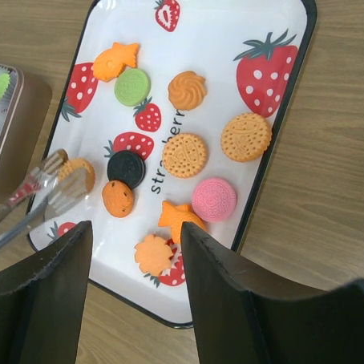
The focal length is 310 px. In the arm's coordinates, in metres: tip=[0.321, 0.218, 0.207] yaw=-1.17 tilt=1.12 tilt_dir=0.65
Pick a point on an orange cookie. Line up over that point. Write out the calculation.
Orange cookie: at (82, 169)
Where the gripper would land: (220, 238)
Offset right in the image ~ -0.147 m
Offset up in the image ~ 0.081 m
Image right, in the arm's axes = (cos(yaw), sin(yaw)) = (cos(-1.17), sin(-1.17)) = (0.390, -0.921)
Image up, in the arm's axes = (-sin(yaw), cos(yaw)) = (0.921, 0.390)
Move = offset right * image right + offset up * image up = -0.147 * (0.390, -0.921) + 0.081 * (0.921, 0.390) = (0.017, 0.167) m
Target = tip + move = (0.321, 0.218) + (0.017, 0.167) = (0.338, 0.385) m
Length of the move = sqrt(0.017**2 + 0.167**2) = 0.168 m
Lined up to begin with (within 0.02 m)? 0.168 >= 0.02, so no
